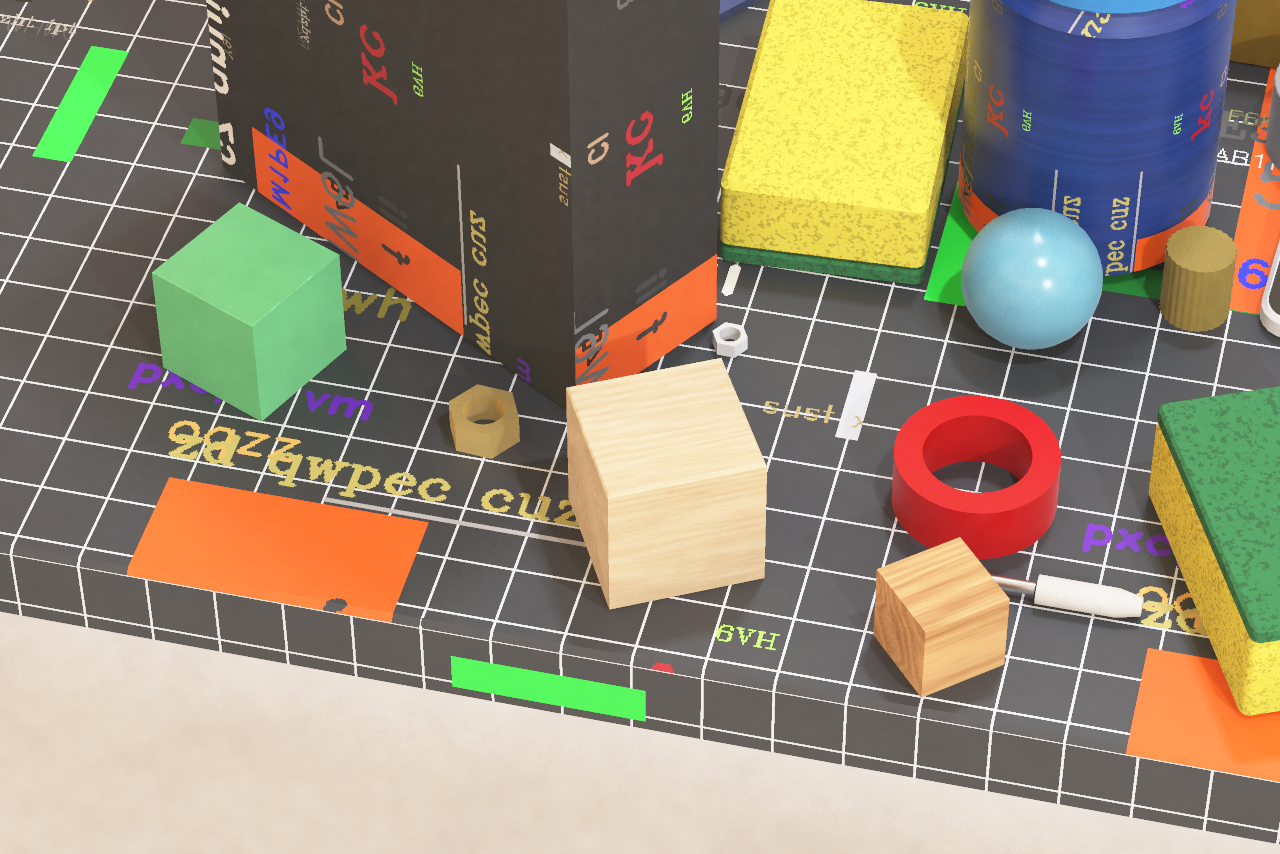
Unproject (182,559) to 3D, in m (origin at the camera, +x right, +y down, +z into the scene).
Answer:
(-0.133, 0.038, 1.176)

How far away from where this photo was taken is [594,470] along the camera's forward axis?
1.140m

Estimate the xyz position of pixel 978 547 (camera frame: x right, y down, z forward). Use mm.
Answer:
(98, 35, 1171)

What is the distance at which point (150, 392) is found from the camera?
4.021ft

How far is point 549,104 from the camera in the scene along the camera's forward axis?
113.8 cm

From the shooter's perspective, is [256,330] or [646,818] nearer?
[256,330]

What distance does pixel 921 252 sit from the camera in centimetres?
124.8

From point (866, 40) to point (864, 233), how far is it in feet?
0.259

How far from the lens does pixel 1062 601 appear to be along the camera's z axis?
115.5cm

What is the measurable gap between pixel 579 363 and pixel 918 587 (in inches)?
5.36

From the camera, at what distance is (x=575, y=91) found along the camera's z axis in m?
1.130

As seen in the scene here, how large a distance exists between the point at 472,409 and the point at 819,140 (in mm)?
142

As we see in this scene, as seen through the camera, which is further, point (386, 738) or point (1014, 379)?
point (386, 738)

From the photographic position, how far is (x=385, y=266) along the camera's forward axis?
125.4 cm

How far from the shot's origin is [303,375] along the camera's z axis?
1224mm

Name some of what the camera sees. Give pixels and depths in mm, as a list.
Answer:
- cap (1198, 278): 1227 mm

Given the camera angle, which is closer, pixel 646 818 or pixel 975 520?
pixel 975 520

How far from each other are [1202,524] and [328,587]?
0.821 feet
